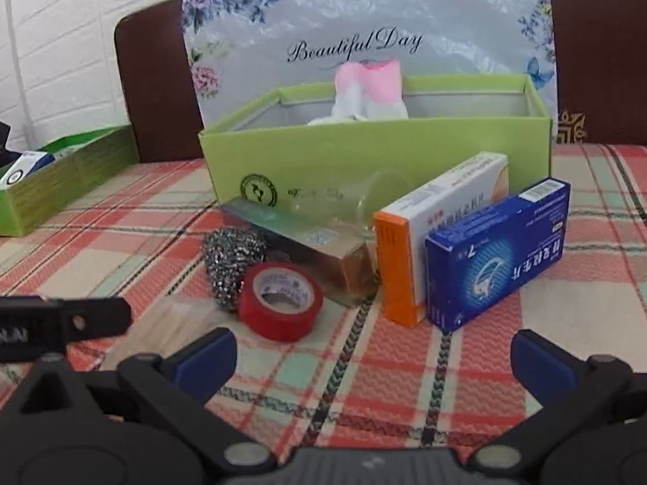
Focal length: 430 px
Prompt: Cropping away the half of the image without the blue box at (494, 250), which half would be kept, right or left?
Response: Right.

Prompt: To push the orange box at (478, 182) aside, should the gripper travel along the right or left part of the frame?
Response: Right.

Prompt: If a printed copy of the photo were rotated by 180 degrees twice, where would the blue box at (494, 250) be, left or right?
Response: Right.

